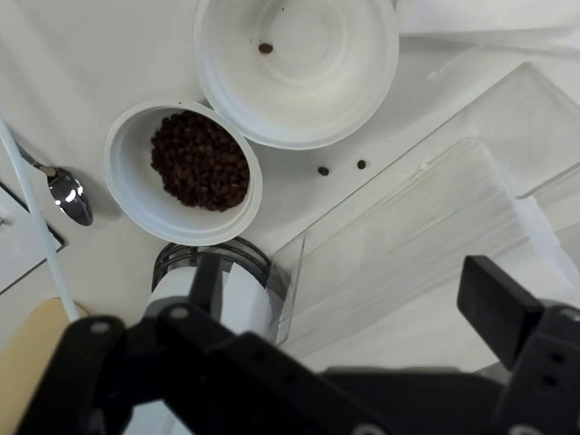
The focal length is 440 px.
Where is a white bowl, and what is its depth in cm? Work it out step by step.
Location: (194, 227)
Opposite edges: (105, 173), (260, 173)
Apparent span = 260 − 105 = 155 px
Real span ≈ 15.2 cm
Distance from the camera = focal length × real span / apparent span = 440 × 15.2 / 155 = 43.1 cm
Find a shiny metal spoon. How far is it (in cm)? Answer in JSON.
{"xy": [66, 188], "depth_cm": 51.3}
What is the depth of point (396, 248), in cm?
37.7
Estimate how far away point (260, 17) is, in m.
0.380
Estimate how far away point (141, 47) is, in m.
0.413
